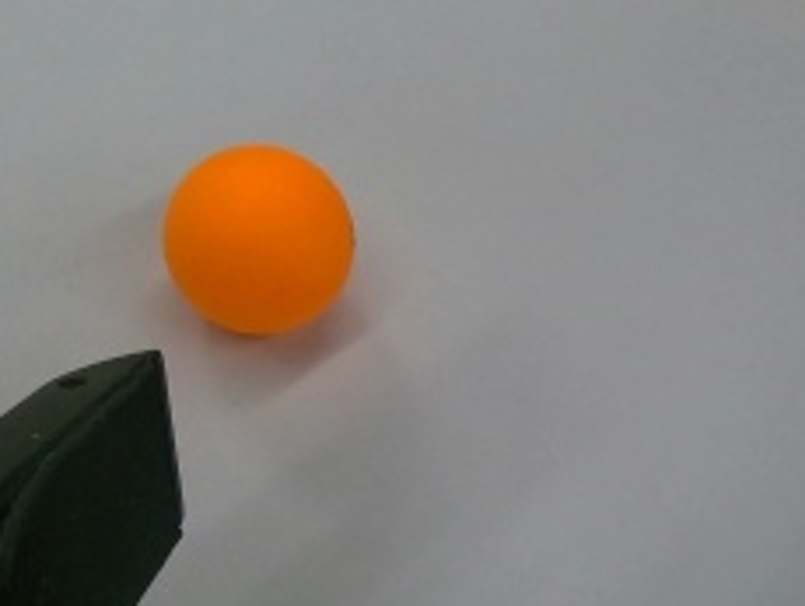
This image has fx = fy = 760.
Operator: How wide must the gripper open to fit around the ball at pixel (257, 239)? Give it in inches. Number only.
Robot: 1.5
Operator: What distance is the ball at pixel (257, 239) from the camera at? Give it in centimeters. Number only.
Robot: 15.3
